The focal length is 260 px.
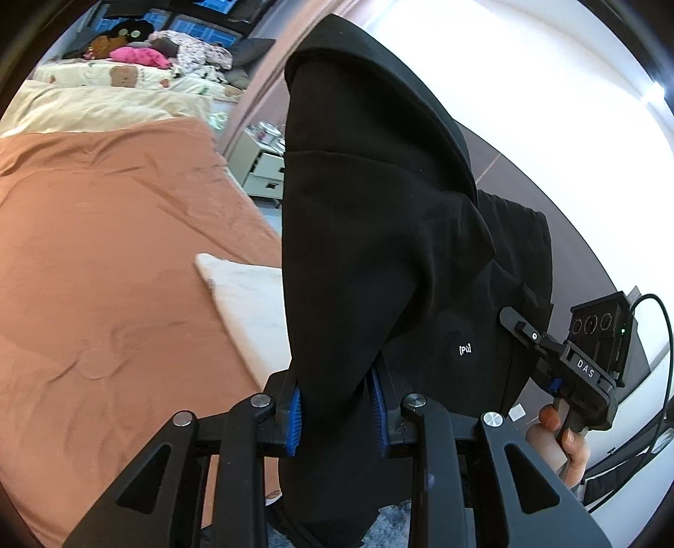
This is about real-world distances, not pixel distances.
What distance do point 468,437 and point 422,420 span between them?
0.02m

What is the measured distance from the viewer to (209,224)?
55.5 cm

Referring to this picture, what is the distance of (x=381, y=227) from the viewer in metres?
0.09

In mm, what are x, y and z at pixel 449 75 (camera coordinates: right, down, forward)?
(612, -1136, 958)

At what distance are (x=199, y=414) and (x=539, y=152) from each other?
4.745 feet

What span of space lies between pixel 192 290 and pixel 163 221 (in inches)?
8.22

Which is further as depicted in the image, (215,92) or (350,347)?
(215,92)

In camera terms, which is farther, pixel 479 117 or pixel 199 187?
pixel 479 117

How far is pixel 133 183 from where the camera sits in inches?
18.64

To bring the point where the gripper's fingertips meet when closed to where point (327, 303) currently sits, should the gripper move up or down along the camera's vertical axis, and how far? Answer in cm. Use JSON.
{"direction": "up", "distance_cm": 2.9}

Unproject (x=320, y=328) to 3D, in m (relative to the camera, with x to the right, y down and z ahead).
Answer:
(-0.005, 0.015, 0.091)

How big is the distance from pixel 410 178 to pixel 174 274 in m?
0.46

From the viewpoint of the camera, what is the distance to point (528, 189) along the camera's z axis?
0.88m

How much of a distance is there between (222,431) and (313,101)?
113 mm

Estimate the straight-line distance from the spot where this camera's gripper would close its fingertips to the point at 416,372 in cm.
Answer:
5.7

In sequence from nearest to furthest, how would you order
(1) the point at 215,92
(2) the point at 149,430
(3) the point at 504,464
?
(3) the point at 504,464, (2) the point at 149,430, (1) the point at 215,92

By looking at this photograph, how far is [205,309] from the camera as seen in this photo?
41.0 cm

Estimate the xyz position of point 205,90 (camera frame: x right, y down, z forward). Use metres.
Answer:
(-0.750, -1.124, 1.040)

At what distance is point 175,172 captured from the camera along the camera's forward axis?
1.829ft

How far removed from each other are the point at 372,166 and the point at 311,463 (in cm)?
12.1

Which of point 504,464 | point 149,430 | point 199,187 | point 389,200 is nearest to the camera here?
point 504,464

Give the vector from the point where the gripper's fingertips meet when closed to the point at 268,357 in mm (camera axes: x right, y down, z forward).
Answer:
(-104, 75, 250)

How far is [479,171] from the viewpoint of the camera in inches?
39.13

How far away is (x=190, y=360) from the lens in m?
0.33

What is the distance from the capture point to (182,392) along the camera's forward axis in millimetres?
290

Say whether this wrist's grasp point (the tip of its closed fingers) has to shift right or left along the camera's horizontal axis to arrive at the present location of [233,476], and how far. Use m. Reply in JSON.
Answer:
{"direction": "left", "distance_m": 0.023}
